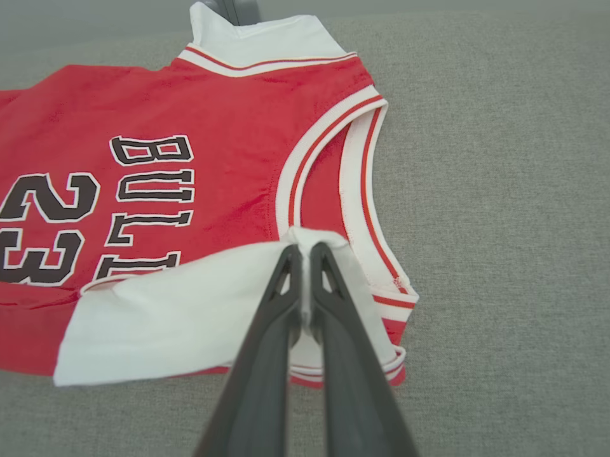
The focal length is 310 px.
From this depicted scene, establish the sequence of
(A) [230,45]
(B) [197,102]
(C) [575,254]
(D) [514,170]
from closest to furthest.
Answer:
(C) [575,254], (D) [514,170], (B) [197,102], (A) [230,45]

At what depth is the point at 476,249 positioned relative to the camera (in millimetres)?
204

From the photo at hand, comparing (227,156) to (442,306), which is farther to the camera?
(227,156)

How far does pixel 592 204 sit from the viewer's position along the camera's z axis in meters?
0.215

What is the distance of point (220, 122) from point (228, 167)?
44 millimetres

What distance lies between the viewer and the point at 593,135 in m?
0.236

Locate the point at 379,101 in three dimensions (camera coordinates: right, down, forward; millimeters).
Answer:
(53, -92, 227)

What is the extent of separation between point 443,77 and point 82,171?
301 millimetres

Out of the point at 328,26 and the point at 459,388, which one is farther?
the point at 328,26

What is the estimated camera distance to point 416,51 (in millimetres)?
276

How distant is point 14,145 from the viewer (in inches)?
9.75

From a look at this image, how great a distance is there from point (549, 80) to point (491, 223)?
0.491 ft

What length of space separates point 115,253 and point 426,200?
0.217 metres

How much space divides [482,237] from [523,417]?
0.104m

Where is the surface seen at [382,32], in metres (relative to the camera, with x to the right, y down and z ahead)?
(0.072, -0.184, 0.293)

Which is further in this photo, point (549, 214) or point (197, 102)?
point (197, 102)

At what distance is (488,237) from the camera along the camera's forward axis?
20.7 cm

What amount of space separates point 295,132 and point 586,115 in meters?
0.227

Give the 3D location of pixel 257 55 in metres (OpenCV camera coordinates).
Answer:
(-0.042, -0.155, 0.278)

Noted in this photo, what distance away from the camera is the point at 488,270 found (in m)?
0.199

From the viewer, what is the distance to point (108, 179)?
23.4cm

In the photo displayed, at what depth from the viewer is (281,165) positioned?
22.4cm

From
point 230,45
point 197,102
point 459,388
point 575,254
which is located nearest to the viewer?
point 459,388
